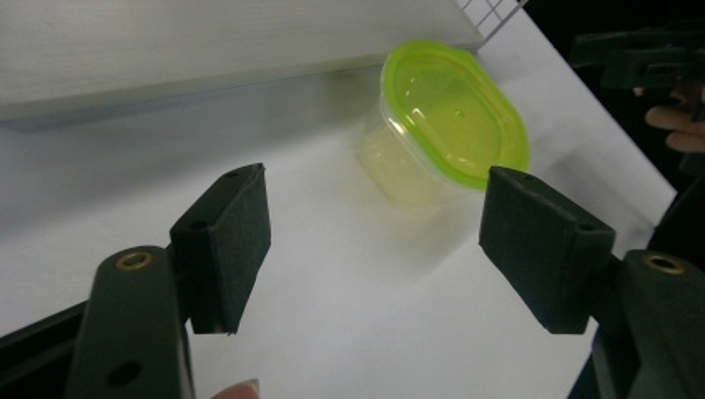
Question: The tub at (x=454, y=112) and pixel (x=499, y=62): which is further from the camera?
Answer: pixel (x=499, y=62)

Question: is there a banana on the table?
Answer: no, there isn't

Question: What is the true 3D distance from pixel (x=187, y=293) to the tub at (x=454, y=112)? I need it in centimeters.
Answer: 18.4

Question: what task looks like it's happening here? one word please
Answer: grasping

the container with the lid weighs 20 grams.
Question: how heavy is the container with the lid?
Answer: 20 grams

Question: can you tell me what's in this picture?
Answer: a clear plastic container with a lime green lid sits on a white surface between two dark gripper jaws, with part of a hand showing at the edge.

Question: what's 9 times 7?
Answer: it's 63

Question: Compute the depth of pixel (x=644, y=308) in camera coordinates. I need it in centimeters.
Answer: 6.0

